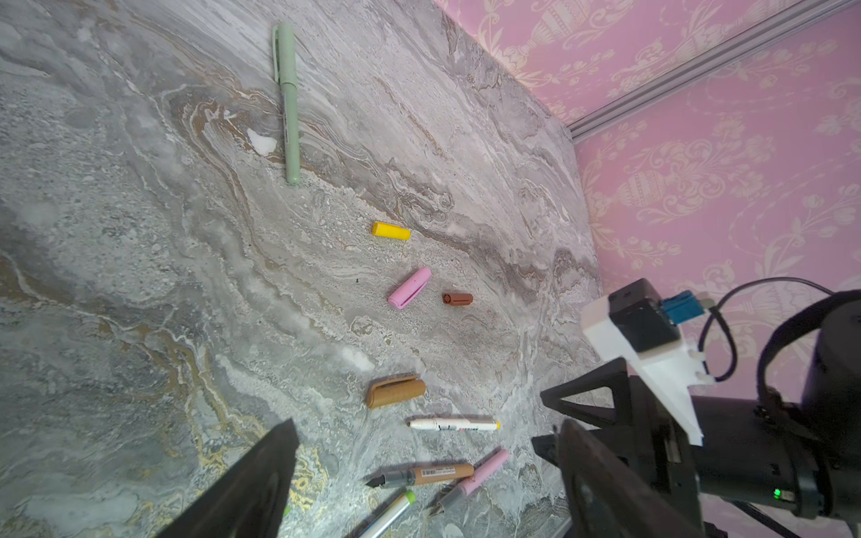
(1) A lid slides in horizontally and hides the sage-green pen @ 282,32 only after hiding the white pen @ 419,423. From which side of the image does it enter: right or left?
Solution: right
(2) Scanning the image from right to left, is the brown cap @ 458,299 passed before the sage-green pen @ 282,32?
Solution: yes
(3) If paint floods the photo upward from the bottom, does the white pen @ 419,423 stay clear of it longer than the brown cap @ 458,299?
Solution: no
